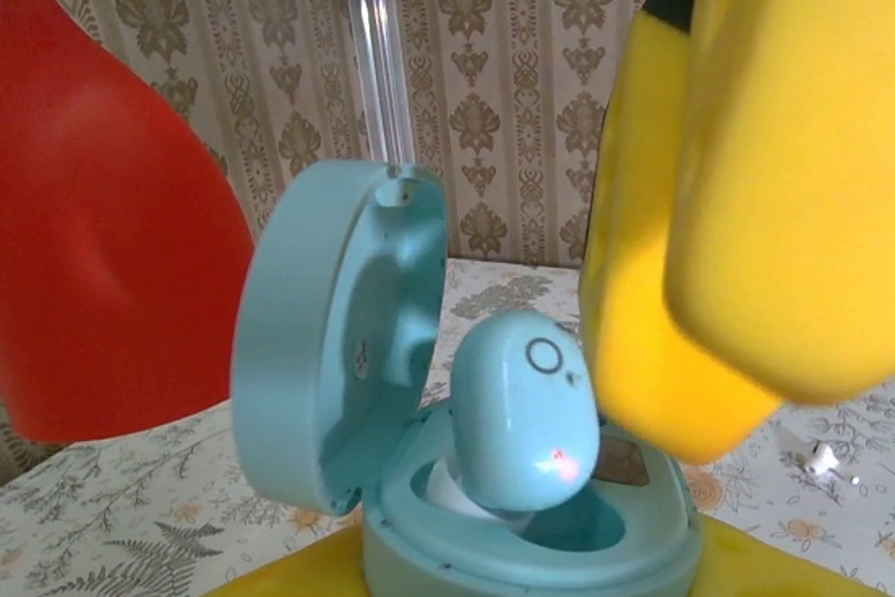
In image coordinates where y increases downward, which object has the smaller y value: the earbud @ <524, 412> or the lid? the lid
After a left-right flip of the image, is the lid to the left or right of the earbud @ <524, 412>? right
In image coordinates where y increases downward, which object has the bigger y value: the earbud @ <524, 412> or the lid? the earbud
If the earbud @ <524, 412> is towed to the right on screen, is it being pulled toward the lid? no
